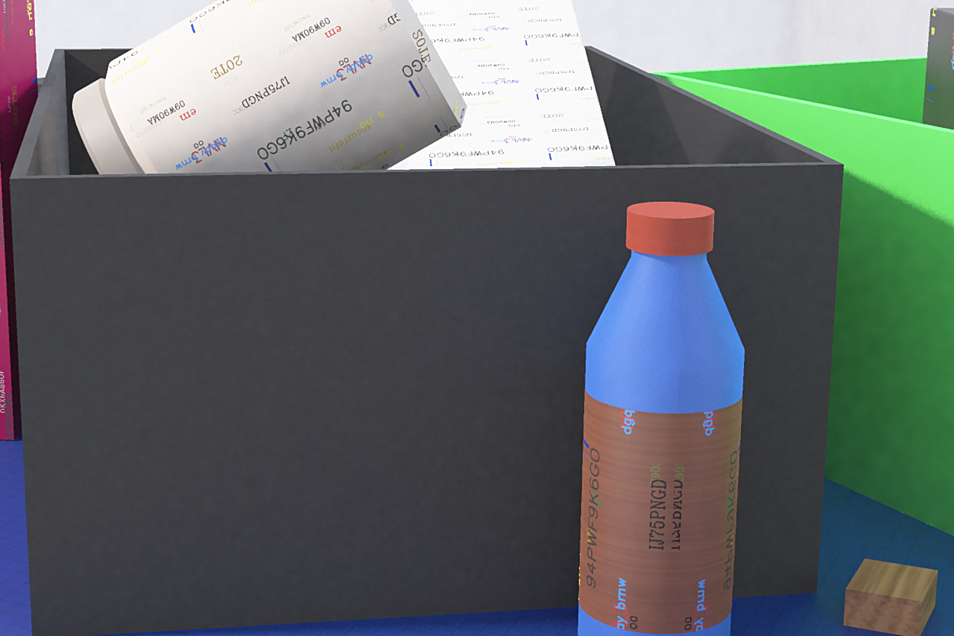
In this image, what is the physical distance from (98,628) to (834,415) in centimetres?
35.4

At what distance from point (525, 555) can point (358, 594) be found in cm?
6.5

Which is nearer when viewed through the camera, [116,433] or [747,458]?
[116,433]

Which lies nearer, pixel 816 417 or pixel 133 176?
pixel 133 176

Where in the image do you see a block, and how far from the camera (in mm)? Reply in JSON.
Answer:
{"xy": [891, 598], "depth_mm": 696}

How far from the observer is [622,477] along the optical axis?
649 mm

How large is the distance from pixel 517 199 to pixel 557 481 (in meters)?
0.109

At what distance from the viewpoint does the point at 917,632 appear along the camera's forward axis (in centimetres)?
69.5

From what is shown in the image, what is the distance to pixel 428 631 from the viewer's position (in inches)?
27.36

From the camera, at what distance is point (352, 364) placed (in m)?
0.679

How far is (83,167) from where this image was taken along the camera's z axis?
40.78 inches

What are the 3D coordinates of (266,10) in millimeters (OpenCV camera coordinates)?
(-78, -115, 697)

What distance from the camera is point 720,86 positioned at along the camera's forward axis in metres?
0.905

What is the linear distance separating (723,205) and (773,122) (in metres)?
0.196

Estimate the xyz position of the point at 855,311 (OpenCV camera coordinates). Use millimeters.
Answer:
(169, -3, 837)

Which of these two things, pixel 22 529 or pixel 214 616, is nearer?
pixel 214 616

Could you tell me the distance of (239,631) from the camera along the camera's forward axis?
2.271 feet

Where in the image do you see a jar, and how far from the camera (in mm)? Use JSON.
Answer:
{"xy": [273, 91], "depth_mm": 690}

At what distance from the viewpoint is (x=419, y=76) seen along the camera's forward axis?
2.278ft
